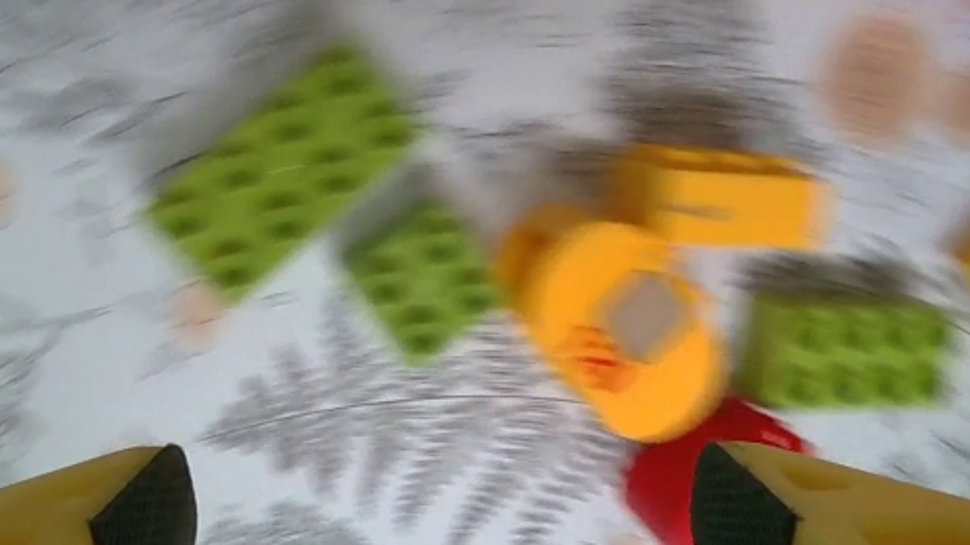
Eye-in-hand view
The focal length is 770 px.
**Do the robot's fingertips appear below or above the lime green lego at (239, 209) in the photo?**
The robot's fingertips appear below the lime green lego at (239, 209) in the photo.

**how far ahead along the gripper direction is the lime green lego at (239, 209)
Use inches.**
The lime green lego at (239, 209): 3.5 inches.

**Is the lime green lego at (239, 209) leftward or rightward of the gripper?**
Pretty sure it's left.

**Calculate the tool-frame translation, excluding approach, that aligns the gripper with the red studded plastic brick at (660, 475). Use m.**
It's 0.066 metres to the right and 0.097 metres down.

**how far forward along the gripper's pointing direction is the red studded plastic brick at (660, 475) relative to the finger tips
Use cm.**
Roughly 9.6 centimetres.

